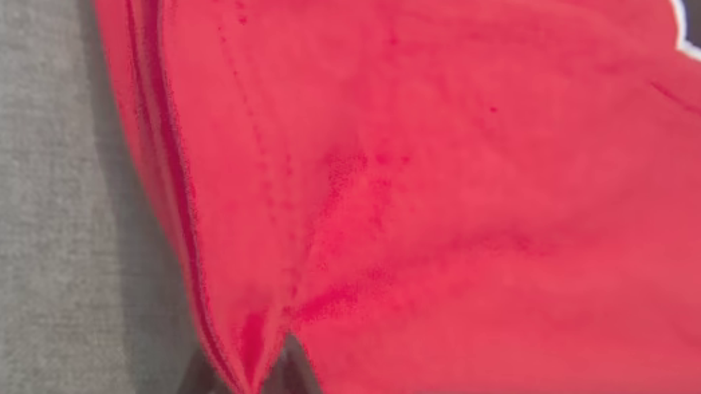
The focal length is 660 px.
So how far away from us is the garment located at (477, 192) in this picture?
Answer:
0.147 meters.
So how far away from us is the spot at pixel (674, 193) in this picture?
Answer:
0.182 meters.
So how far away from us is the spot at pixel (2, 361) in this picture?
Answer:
0.100 meters.
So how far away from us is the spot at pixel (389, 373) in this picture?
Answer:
0.131 meters.
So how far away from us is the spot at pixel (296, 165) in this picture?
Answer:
0.125 meters.
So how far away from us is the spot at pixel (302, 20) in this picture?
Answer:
0.137 meters.
